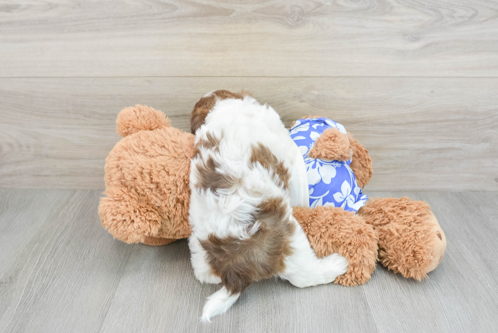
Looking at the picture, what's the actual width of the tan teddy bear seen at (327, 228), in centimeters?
It's about 25.1 cm across.
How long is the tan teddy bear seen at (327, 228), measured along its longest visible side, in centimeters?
Roughly 51.6 cm.
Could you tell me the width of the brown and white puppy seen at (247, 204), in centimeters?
16.1 cm wide.
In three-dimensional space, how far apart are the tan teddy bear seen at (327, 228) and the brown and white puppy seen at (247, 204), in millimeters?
Approximately 143 mm.
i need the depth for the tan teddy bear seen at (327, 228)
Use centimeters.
That's 65.9 cm.
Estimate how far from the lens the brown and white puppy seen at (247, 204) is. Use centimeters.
Roughly 58.9 cm.
